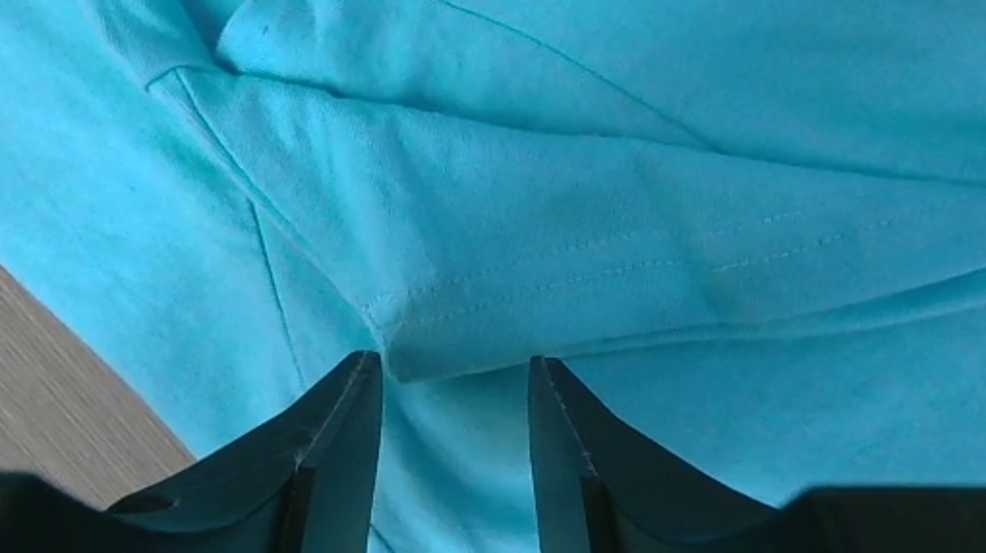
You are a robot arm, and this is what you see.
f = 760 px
fingertip approach distance the turquoise cloth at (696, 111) (inches):
1.5
the turquoise cloth offset left or right of the jaws (inches; use signs: + is right):
+1.9
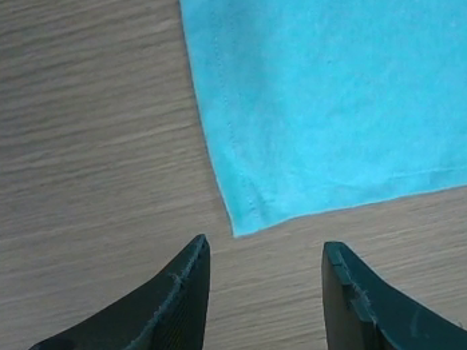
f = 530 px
fingertip approach distance the turquoise cloth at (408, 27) (inches):
3.6
the turquoise cloth offset left or right of the jaws (inches; use signs: + is right):
+2.1
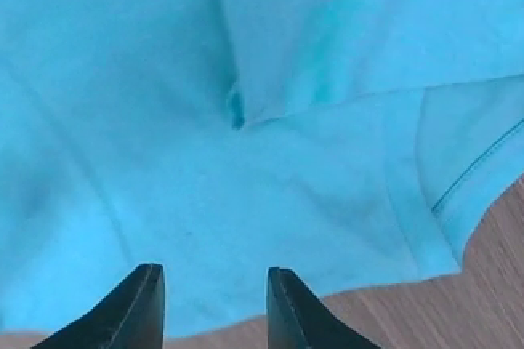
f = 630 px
fingertip approach distance the turquoise cloth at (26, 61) (inches):
4.2
the turquoise cloth offset left or right of the jaws (inches; use signs: + is right):
-2.8
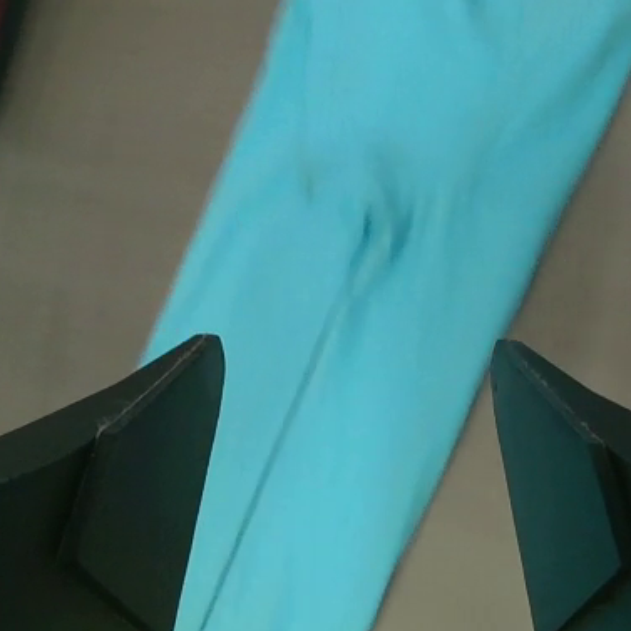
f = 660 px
fingertip approach distance the turquoise cloth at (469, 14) (inches):
10.3
the turquoise cloth offset left or right of the jaws (inches; positive means right):
+2.3
